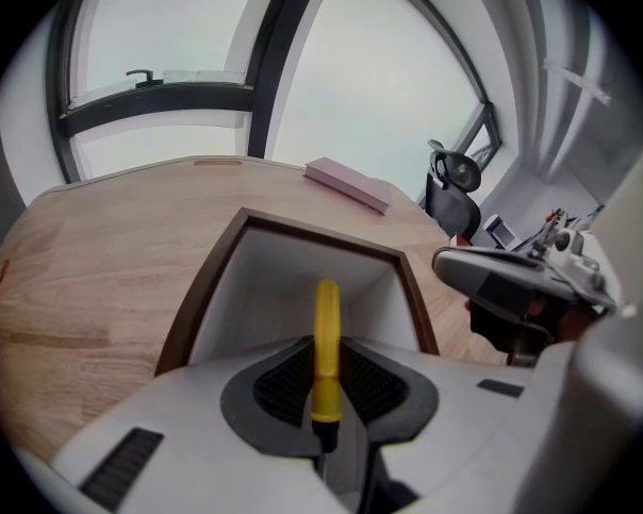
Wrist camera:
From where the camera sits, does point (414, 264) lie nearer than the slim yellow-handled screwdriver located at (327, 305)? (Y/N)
N

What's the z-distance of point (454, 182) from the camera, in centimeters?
52.4 cm

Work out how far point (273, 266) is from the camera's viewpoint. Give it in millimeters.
126 mm

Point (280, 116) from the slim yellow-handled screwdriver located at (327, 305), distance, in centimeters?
83.1 cm

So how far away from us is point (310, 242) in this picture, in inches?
4.1 in

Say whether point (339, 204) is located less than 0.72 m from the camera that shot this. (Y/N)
Y

